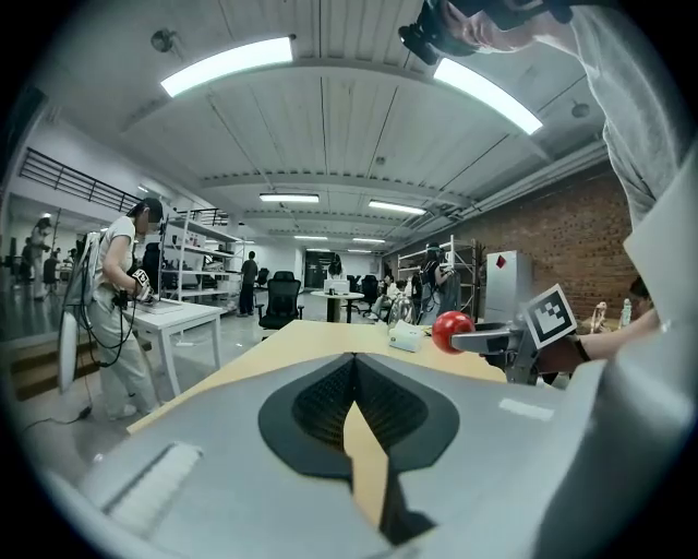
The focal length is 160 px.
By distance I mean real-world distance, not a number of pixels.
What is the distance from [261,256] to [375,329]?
5.104 m

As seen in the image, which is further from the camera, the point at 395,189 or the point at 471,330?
the point at 395,189

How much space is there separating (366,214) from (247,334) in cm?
408.8

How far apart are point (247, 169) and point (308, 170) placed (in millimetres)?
1120

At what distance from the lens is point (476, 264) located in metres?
2.920

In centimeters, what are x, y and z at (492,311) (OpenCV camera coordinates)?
(210.1, 53.2, 195.6)

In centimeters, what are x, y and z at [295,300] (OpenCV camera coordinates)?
(-82.2, 37.6, 238.3)

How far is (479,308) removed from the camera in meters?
2.664

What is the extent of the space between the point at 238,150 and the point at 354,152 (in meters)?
1.773

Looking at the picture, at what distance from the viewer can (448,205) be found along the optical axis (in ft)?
10.762

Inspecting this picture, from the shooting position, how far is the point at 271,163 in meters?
2.263

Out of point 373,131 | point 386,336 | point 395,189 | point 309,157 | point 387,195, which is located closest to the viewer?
point 386,336

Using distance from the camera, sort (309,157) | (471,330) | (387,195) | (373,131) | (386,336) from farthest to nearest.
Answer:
1. (387,195)
2. (309,157)
3. (373,131)
4. (386,336)
5. (471,330)

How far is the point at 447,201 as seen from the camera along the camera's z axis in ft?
9.269

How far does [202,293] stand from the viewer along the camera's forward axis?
2.385 m

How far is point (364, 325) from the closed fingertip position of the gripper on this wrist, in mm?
958

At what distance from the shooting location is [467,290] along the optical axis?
307.0 centimetres

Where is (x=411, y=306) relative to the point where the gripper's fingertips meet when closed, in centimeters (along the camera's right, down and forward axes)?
(31.8, 10.8, 72.1)

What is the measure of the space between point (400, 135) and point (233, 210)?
13.827ft

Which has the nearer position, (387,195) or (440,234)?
(387,195)

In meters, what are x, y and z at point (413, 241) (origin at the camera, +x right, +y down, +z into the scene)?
(1.988, -1.055, 4.874)

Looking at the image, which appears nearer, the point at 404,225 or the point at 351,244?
the point at 404,225

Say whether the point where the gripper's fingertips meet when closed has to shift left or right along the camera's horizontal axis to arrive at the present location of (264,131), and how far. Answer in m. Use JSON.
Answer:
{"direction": "left", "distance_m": 1.111}

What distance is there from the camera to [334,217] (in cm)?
449.5

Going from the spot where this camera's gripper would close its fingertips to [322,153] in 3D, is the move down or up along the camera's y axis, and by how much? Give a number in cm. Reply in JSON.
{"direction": "up", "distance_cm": 187.2}

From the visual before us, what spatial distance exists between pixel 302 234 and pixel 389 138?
385.6 cm

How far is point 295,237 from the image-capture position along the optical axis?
4.954m
